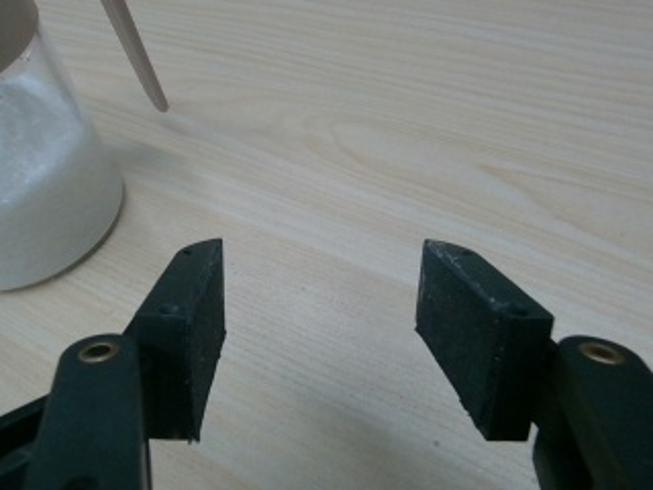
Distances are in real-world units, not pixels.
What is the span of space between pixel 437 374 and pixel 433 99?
0.462 ft

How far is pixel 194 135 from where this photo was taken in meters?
0.211

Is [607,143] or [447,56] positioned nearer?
[607,143]

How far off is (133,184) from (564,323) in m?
0.177

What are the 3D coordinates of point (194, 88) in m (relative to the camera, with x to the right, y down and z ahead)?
(-0.071, -0.084, 0.233)

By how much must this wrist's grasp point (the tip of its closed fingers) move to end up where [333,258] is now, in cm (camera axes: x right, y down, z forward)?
(0.4, -0.1, 5.7)

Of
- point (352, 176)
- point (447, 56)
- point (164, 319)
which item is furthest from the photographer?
point (447, 56)

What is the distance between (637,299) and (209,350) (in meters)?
0.150

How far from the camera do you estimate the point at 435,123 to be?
8.47 inches

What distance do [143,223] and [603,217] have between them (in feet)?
0.599

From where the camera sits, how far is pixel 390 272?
16.6cm

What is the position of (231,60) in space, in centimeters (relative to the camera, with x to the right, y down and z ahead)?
(-5.4, -10.5, 24.8)

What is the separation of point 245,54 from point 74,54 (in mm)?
107

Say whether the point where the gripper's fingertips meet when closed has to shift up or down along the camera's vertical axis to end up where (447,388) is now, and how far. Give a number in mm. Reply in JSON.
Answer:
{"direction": "down", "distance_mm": 38}

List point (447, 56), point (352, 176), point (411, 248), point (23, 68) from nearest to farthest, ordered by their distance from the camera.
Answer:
point (23, 68) < point (411, 248) < point (352, 176) < point (447, 56)

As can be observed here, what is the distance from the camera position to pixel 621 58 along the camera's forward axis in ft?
0.804

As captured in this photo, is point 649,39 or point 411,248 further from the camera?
point 649,39

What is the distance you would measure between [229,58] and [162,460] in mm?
211

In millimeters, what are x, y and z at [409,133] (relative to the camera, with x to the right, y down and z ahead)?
(38, -52, 211)

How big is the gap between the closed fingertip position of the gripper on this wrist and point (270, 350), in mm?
48

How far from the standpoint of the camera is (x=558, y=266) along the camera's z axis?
0.552 feet

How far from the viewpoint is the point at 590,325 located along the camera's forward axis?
15.5 centimetres

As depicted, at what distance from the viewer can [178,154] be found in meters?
0.203

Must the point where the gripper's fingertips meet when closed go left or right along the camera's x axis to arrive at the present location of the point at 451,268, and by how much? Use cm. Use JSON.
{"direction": "right", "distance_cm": 2.6}

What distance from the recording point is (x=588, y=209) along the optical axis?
18.4 cm

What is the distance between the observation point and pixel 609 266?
0.552 feet

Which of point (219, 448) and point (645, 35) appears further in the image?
point (645, 35)
